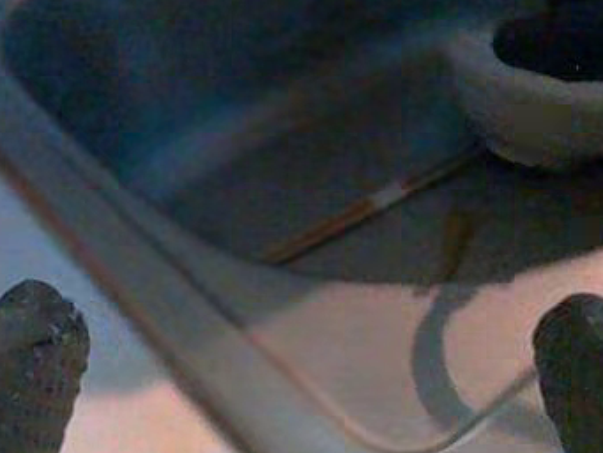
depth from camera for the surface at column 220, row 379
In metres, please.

~0.196 m

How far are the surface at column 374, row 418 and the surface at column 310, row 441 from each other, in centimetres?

~1.8 cm

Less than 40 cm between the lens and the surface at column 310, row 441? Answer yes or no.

yes

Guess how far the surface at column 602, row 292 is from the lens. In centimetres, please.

~20.9 cm

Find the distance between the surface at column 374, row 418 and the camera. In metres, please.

~0.185 m

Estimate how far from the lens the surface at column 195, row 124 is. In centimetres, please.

~50.9 cm

